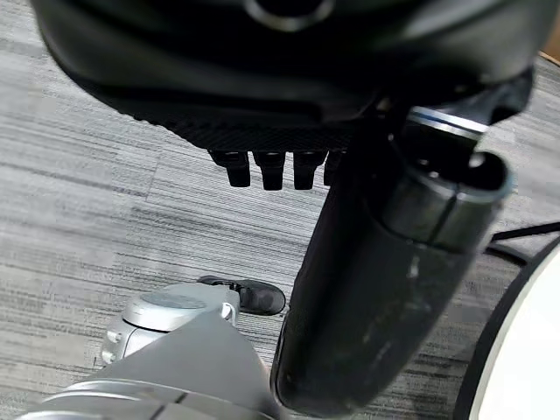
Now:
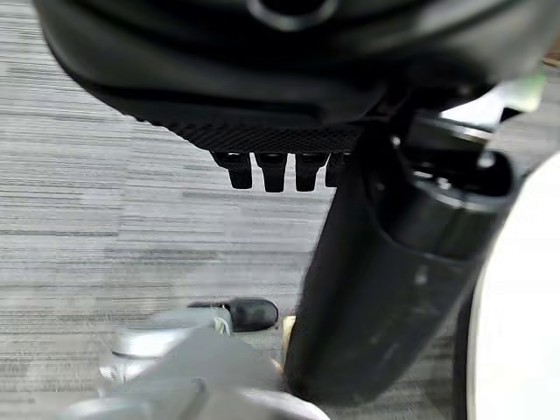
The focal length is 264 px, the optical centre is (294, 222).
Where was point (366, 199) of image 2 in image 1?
on the gripper
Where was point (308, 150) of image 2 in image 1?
on the gripper
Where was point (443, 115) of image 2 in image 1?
moved
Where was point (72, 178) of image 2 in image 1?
[112, 132]
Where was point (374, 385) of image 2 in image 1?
on the gripper
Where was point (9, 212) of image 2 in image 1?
[47, 153]
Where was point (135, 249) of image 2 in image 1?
[160, 213]
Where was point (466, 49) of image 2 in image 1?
on the gripper
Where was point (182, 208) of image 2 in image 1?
[212, 182]
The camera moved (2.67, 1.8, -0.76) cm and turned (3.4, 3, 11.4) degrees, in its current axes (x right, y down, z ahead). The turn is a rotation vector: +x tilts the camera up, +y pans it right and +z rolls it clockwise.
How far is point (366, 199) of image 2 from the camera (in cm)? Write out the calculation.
Match in image 1: it moves with the camera, so can't triangulate
Depth by eye ≈ 5.1 cm
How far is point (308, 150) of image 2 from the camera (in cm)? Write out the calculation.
Match in image 1: it moves with the camera, so can't triangulate
Depth by eye ≈ 9.0 cm
